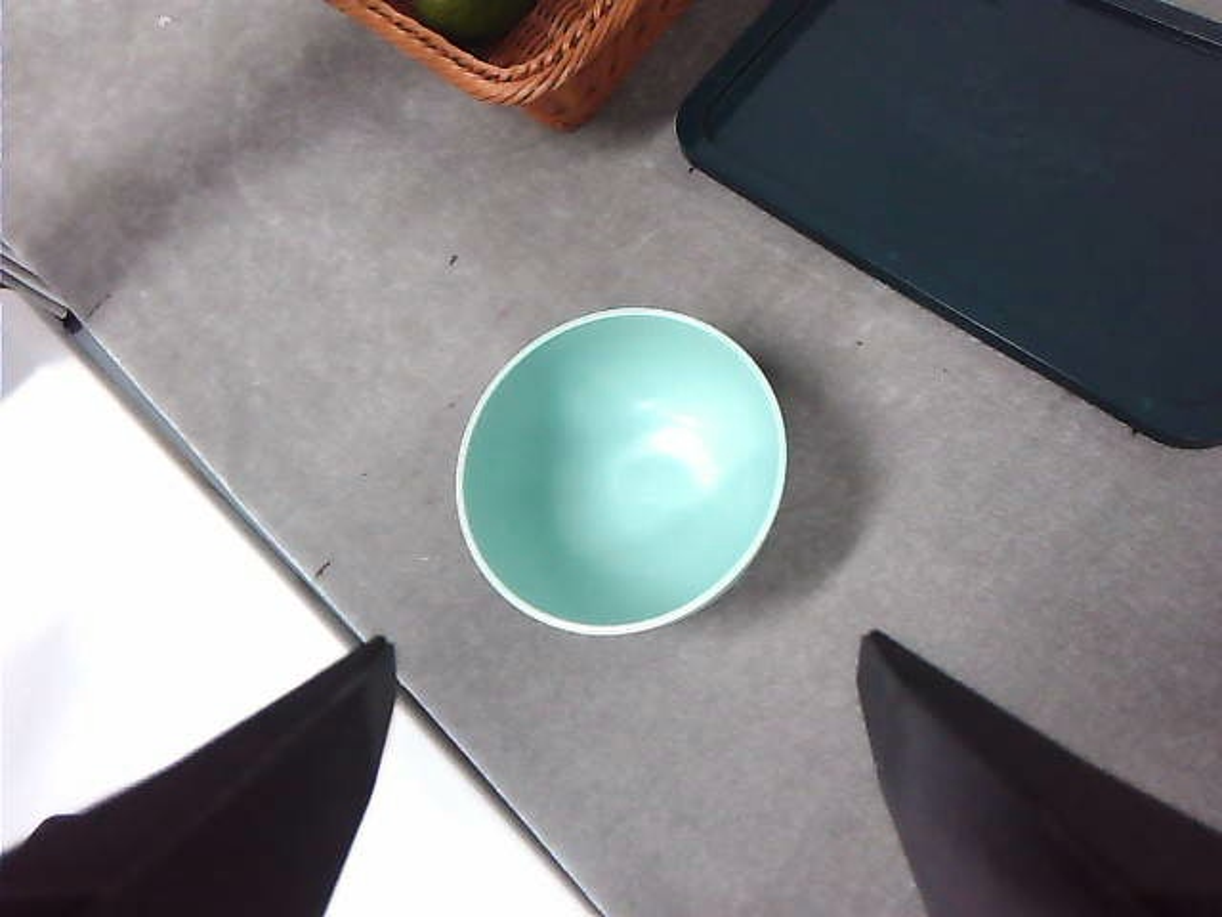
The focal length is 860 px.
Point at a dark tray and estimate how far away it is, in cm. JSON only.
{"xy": [991, 174], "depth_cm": 35.7}
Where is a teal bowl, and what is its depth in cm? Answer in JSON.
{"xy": [623, 472], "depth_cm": 35.0}
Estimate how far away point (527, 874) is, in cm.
31.4
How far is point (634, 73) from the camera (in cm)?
42.7
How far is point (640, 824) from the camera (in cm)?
31.0
